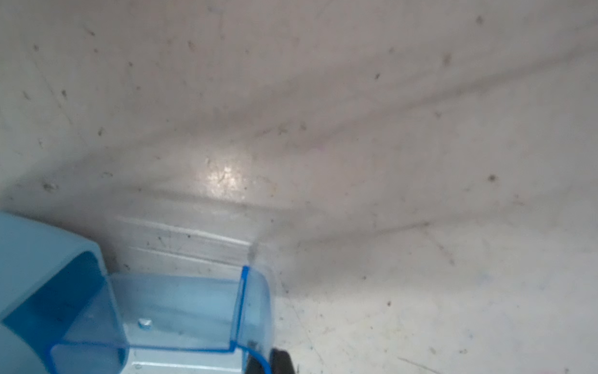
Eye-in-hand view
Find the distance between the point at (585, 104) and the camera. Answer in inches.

about 3.0 in

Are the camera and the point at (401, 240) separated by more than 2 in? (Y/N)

Y

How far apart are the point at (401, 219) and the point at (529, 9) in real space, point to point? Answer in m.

about 0.051 m

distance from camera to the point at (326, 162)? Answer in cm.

about 8.7 cm

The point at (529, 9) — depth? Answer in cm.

about 6.9 cm

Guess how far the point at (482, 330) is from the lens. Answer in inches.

about 4.4 in

